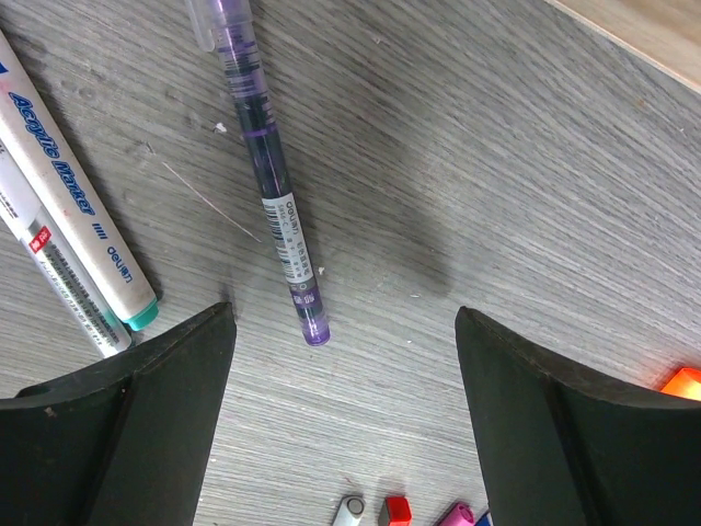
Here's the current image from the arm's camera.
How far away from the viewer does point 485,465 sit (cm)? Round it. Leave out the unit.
12
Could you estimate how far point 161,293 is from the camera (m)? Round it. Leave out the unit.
0.14
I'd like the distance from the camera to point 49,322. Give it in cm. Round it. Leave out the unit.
14
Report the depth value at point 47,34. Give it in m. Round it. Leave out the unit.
0.10
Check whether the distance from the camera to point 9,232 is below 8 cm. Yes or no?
no
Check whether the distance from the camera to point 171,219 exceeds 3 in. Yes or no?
yes
